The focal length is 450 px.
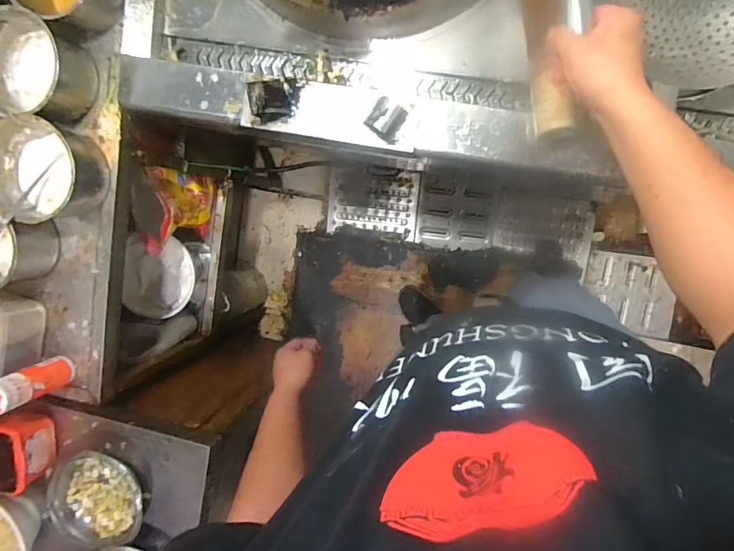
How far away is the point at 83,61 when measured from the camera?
73.8cm

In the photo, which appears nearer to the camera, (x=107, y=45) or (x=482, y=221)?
(x=107, y=45)

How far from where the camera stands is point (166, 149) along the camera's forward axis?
0.93 metres

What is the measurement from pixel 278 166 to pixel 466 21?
0.98m

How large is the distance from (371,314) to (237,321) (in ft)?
1.49

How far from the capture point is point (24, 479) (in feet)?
2.57

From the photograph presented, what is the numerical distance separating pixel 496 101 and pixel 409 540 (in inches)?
24.48

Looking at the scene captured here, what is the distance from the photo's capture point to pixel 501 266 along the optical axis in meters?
1.46

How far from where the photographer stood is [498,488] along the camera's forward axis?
268mm

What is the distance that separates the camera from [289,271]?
1.58 metres

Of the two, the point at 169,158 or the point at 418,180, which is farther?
the point at 418,180

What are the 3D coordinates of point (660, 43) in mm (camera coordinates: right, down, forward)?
(411, -324, 610)

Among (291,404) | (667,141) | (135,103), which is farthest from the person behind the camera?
(135,103)

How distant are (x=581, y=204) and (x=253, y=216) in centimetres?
106.7

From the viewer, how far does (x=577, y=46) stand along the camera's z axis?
410 mm

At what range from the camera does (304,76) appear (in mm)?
722

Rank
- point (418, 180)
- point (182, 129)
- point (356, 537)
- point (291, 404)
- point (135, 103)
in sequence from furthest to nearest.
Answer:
point (418, 180) → point (182, 129) → point (135, 103) → point (291, 404) → point (356, 537)

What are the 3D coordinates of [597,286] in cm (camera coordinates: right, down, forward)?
(73.6, 3.4, 140.1)

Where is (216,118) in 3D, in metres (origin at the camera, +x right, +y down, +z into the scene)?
(-0.237, -0.248, 0.716)

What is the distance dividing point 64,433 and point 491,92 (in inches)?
37.77

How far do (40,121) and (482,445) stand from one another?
776mm

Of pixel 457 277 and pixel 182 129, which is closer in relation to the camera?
pixel 182 129

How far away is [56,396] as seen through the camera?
32.12 inches
